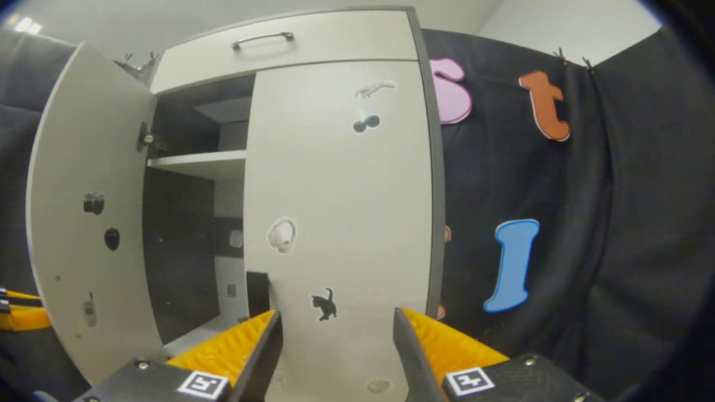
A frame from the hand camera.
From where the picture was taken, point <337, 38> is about 13.5 inches away.
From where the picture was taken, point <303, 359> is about 12.2 inches away.
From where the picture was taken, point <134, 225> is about 13.1 inches away.
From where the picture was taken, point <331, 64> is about 13.3 inches away.
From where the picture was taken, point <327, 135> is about 12.9 inches away.
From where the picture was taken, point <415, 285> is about 12.3 inches away.
